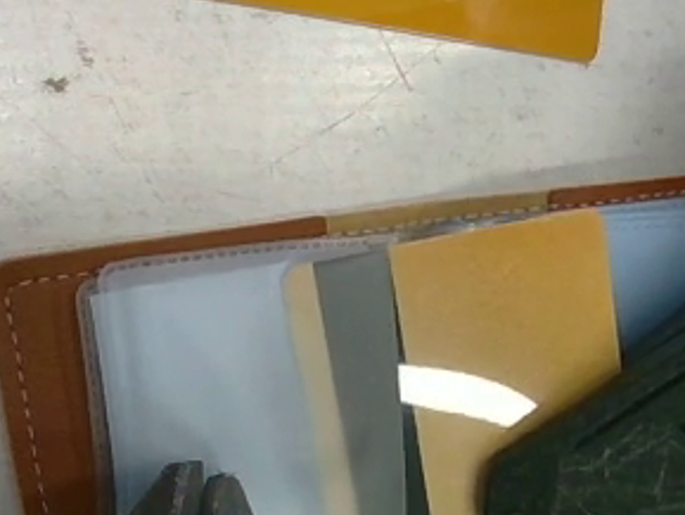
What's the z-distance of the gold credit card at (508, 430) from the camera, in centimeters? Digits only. 16.3
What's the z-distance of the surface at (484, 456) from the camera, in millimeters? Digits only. 162
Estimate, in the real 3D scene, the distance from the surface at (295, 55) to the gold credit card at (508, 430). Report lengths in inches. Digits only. 2.9
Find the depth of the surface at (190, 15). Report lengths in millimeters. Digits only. 149
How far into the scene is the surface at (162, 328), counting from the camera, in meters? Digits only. 0.146
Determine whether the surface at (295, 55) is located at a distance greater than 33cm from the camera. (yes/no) No.
